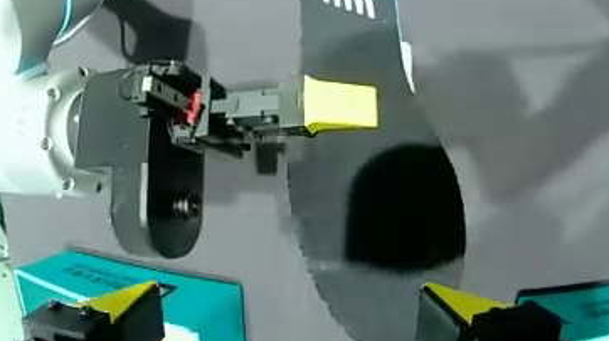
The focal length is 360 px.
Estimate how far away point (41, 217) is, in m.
0.57
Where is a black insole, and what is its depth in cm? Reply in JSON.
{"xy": [375, 192], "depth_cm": 17.8}
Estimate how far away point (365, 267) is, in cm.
17.4
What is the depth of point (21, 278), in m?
0.42
